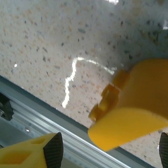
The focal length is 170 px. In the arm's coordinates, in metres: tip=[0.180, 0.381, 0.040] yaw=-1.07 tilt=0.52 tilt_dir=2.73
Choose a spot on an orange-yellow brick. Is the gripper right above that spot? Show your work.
Orange-yellow brick: at (146, 94)
Where the gripper would land: (111, 140)
Error right in the picture: about 0.013 m
Error up in the picture: about 0.040 m
Picture right, in the arm's axes = (cos(yaw), sin(yaw)) = (cos(-1.07), sin(-1.07)) = (0.480, -0.877)
Picture up, in the arm's axes = (-sin(yaw), cos(yaw)) = (0.877, 0.480)
Move = error right * picture right + error up * picture up = 0.013 * (0.480, -0.877) + 0.040 * (0.877, 0.480) = (0.041, 0.008) m
Target = tip + move = (0.180, 0.381) + (0.041, 0.008) = (0.221, 0.389) m
Distance to move = sqrt(0.041^2 + 0.008^2) = 0.042 m
Lined up (within 0.02 m)? 0.042 >= 0.02, so no
